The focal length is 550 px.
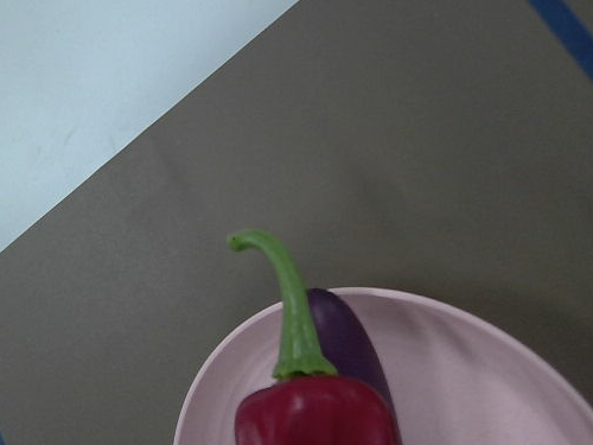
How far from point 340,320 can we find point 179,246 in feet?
0.37

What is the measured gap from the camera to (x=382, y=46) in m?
0.25

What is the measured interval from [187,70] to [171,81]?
14mm

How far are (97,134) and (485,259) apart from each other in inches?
11.00

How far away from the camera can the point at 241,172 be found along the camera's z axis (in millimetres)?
282

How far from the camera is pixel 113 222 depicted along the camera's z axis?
315 millimetres

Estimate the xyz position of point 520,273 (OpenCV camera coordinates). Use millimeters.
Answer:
(92, 21, 230)

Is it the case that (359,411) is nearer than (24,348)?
Yes

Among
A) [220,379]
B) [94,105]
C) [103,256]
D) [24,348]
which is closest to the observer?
[220,379]

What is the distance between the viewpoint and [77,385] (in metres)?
0.33

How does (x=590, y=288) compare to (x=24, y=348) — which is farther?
(x=24, y=348)

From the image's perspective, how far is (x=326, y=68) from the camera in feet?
0.86

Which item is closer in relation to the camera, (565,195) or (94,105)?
(565,195)

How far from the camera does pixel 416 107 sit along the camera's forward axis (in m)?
0.25

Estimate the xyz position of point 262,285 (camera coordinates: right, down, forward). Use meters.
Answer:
(-0.017, 0.032, 0.279)

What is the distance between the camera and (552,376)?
0.653 ft

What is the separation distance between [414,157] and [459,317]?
0.245 ft

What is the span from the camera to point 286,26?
0.27 m

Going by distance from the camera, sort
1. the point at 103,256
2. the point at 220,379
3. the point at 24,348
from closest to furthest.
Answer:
the point at 220,379
the point at 103,256
the point at 24,348

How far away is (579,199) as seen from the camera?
0.728 ft

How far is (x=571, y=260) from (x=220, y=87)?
18.3cm

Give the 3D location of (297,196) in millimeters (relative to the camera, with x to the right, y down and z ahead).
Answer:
(0, -13, 270)

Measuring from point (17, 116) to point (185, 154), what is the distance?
0.20 meters
